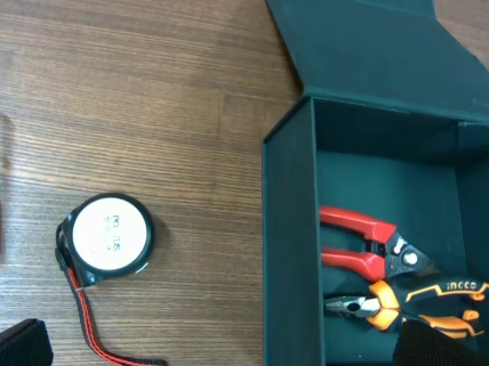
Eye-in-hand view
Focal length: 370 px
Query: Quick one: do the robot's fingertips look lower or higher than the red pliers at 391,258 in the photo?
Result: In the photo, the robot's fingertips appear lower than the red pliers at 391,258.
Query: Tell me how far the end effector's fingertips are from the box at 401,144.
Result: 0.269 m in a straight line.
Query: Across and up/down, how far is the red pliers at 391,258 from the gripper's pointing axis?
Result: Move the gripper 0.134 m right and 0.097 m down.
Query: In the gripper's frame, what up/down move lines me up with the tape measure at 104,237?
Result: It's 0.045 m down.
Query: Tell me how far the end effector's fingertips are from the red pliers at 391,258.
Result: 0.244 m in a straight line.
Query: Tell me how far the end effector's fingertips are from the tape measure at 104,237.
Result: 0.151 m in a straight line.
